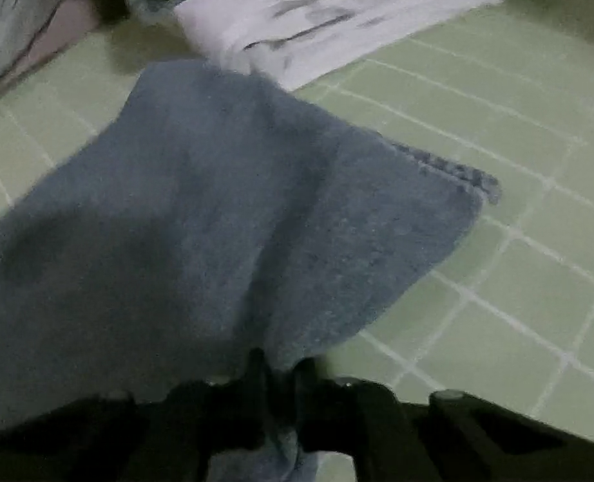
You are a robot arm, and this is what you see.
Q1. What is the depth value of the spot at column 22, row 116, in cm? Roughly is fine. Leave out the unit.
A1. 34

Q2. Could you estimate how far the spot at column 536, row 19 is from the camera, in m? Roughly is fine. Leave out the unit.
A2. 0.29

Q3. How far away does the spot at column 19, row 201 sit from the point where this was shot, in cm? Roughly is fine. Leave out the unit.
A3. 25

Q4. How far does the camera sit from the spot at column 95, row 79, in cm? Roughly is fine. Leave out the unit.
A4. 35

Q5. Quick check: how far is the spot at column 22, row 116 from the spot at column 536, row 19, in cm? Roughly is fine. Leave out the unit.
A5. 40

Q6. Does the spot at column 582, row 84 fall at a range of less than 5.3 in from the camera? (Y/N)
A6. N.

